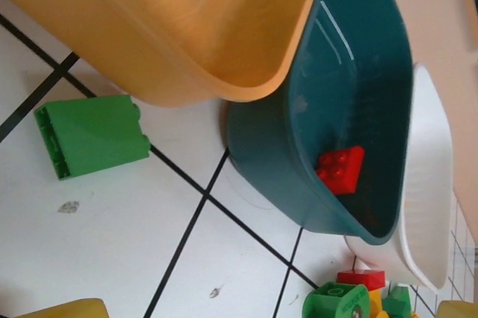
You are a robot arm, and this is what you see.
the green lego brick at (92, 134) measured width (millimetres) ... 41
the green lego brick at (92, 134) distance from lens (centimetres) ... 14.8
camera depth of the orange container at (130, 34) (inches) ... 4.9
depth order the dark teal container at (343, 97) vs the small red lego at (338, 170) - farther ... dark teal container
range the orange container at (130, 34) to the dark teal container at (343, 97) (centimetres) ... 27.9
